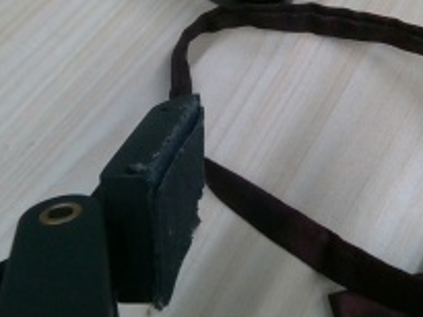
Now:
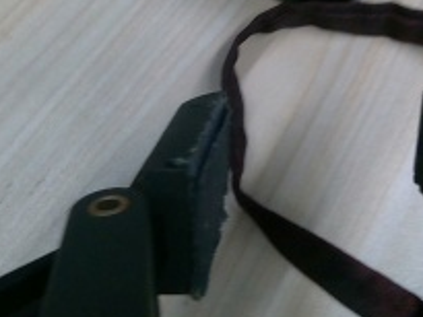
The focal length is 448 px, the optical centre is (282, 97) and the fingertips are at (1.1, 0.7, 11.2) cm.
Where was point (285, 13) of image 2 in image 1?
[223, 13]
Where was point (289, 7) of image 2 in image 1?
[226, 8]
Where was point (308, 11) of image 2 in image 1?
[242, 11]
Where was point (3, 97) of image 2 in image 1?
[4, 83]
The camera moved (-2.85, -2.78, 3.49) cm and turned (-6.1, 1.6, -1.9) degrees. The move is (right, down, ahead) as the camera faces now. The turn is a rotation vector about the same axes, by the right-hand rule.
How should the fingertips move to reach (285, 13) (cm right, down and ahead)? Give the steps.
Same point in image 1: (223, 13)
Lens distortion: small
Corrected for the turn = (223, 13) rotated by (6.1, -1.6, 1.9) degrees = (212, -40)
Parallax in x = 212 - 285 = -73 px
Pixels from centre = 212 - 282 = -70 px
Depth = (focal length * move right - pixels from centre * move ahead) / parallax = (448 * (-2.85) - (-70) * 3.49) / (-73) = (-1276.8 - (-244.3)) / (-73) = -1032.5 / (-73) = 14.1 cm
Right of the camera = (x - centre x) * depth / focal length = (285 - 282) * 14.1 / 448 = 0.1 cm
Down from the camera = (y - centre y) * depth / focal length = (13 - 97) * 14.1 / 448 = -2.6 cm
From the fingertips = (right, down, depth) - fingertips = (0.1, -2.6, 14.1) - (1.1, 0.7, 11.2) = (-1.0, -3.3, 2.9) cm
Would the fingertips close on that exact spot? no
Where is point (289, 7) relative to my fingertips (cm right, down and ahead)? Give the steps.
Same point in image 1: (226, 8)
Lens distortion: small
Corrected for the turn = (226, 8) rotated by (6.1, -1.6, 1.9) degrees = (215, -45)
Parallax in x = 215 - 289 = -74 px
Pixels from centre = 215 - 282 = -67 px
Depth = (focal length * move right - pixels from centre * move ahead) / parallax = (448 * (-2.85) - (-67) * 3.49) / (-74) = (-1276.8 - (-233.83)) / (-74) = -1042.97 / (-74) = 14.1 cm
Right of the camera = (x - centre x) * depth / focal length = (289 - 282) * 14.1 / 448 = 0.2 cm
Down from the camera = (y - centre y) * depth / focal length = (7 - 97) * 14.1 / 448 = -2.8 cm
From the fingertips = (right, down, depth) - fingertips = (0.2, -2.8, 14.1) - (1.1, 0.7, 11.2) = (-0.9, -3.5, 2.9) cm
Would the fingertips close on that exact spot? no
